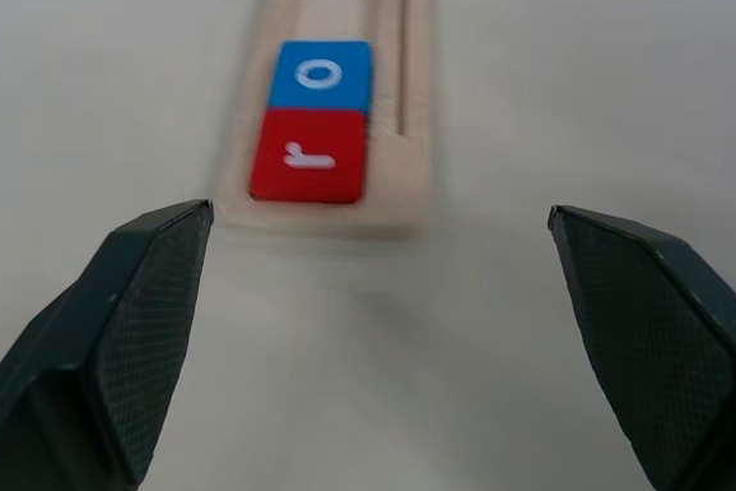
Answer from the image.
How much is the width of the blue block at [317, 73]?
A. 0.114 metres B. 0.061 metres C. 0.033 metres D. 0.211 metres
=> C.
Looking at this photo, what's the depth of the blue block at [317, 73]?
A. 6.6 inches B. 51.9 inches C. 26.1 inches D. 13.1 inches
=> A.
